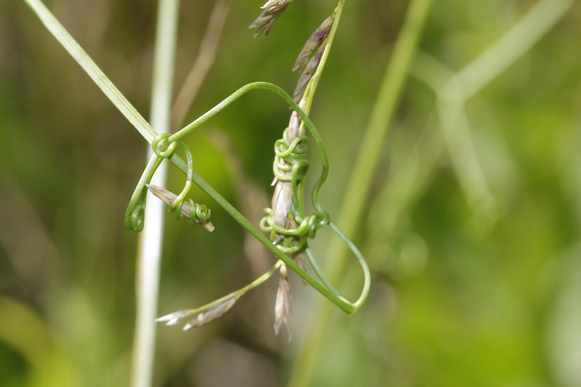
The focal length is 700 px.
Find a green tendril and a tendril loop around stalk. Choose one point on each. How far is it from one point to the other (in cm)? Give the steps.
Green tendril: at (150, 169), depth ≈ 6.3 cm
Tendril loop around stalk: at (282, 174), depth ≈ 7.3 cm
Difference across the image ≈ 1.2 cm
Depth difference = 7.3 − 6.3 = 1.0 cm
Total distance = √(difference across the image² + depth difference²) = √(1.2² + 1.0²) = 1.6 cm
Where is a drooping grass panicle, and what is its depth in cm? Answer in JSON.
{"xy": [199, 314], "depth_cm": 7.6}
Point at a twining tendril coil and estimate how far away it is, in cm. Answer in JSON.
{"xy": [296, 175], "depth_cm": 7.1}
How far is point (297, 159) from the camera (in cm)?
7.2
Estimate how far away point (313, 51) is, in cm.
7.1
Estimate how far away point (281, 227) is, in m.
0.074
